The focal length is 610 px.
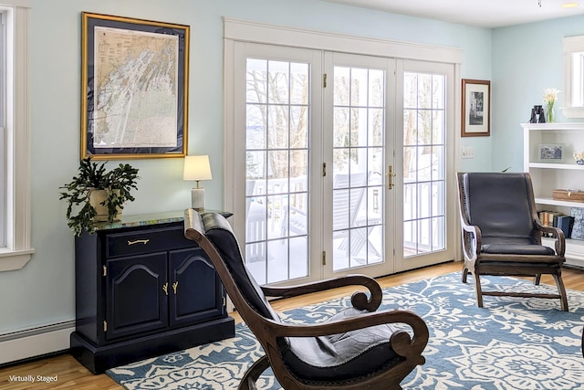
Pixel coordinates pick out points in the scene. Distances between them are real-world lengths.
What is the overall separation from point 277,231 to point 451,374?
78.6 inches

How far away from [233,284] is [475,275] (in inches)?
112

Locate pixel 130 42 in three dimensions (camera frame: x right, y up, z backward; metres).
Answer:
(-1.07, 1.00, -3.98)

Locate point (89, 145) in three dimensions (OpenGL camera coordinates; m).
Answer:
(-1.29, 0.31, -3.85)

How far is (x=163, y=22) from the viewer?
13.6ft

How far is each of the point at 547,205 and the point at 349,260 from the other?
2.36 metres

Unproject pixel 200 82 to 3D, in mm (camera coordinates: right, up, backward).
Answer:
(-663, 811, -4375)

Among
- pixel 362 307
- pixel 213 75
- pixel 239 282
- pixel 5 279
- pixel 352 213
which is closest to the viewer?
pixel 239 282

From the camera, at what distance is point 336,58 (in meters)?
5.20

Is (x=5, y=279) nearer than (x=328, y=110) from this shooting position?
Yes

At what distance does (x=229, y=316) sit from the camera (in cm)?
418

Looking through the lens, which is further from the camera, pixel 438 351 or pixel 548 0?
pixel 548 0

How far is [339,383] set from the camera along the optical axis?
2.39 m

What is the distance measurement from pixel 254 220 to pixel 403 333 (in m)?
2.58

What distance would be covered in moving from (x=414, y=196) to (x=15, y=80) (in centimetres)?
381

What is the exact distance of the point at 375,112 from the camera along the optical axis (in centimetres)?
557

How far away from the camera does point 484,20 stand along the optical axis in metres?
6.11

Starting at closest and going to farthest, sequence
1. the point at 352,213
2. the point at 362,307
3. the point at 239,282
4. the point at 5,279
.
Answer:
the point at 239,282 < the point at 362,307 < the point at 5,279 < the point at 352,213

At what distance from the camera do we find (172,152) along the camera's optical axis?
4.23 metres

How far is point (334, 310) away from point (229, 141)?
1.51 m

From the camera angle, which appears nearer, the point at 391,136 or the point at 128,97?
the point at 128,97

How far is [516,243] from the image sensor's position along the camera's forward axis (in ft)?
16.5

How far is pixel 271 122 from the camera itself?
483 centimetres
